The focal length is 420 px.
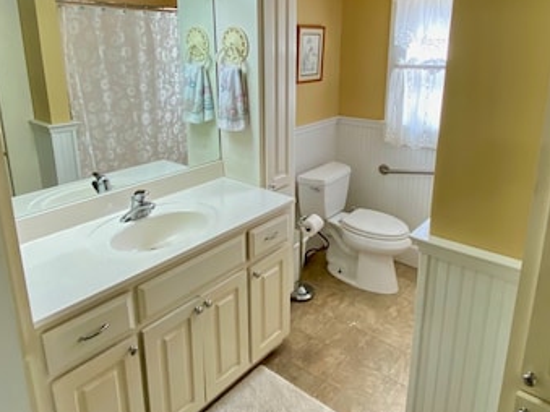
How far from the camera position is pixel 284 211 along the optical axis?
6.41 ft

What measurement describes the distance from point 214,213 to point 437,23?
1816 mm

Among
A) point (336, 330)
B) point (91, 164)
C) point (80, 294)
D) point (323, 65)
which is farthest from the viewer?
point (323, 65)

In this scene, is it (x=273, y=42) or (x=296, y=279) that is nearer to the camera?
(x=273, y=42)

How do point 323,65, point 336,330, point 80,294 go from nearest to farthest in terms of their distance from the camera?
point 80,294 < point 336,330 < point 323,65

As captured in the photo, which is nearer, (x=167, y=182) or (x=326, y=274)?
(x=167, y=182)

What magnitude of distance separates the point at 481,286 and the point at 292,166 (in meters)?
1.33

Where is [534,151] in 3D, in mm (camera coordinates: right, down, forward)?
(654, -140, 1026)

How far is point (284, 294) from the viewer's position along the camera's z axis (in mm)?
2138

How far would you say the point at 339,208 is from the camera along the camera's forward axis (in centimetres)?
305

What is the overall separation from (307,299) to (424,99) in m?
1.48

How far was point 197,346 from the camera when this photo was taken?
174 cm

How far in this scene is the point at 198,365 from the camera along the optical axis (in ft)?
5.85

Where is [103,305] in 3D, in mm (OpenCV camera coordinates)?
(-511, 287, 1353)

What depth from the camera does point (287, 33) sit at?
2.04 metres

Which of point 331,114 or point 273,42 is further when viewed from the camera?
point 331,114

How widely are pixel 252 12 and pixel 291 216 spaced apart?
38.0 inches

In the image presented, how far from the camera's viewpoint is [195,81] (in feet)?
6.82

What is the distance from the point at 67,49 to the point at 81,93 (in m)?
0.18

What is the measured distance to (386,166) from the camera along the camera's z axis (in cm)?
301

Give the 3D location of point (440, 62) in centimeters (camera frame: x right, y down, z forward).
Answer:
(105, -91, 253)

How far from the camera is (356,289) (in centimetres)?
281

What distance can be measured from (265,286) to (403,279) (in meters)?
1.29
